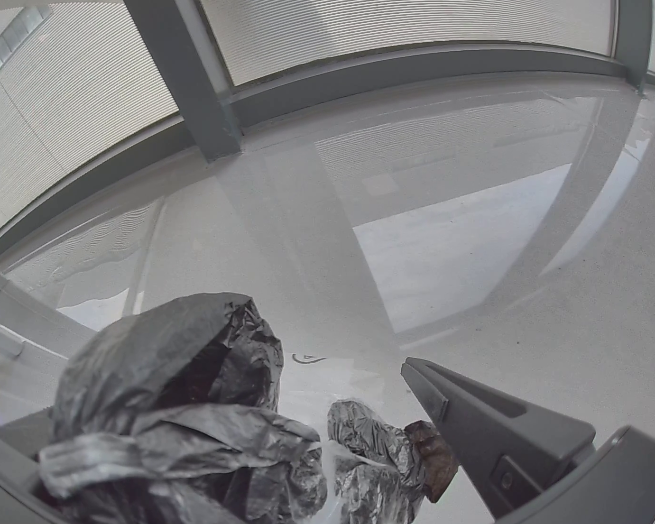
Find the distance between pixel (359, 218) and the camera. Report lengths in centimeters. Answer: 32.3
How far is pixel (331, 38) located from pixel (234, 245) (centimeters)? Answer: 43.1
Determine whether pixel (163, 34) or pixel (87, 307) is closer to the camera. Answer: pixel (163, 34)
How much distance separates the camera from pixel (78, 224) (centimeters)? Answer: 33.8
